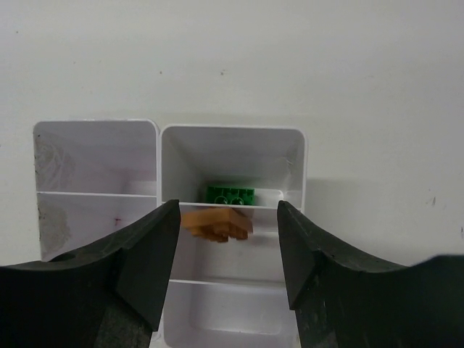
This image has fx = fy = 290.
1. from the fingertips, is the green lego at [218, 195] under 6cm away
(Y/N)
N
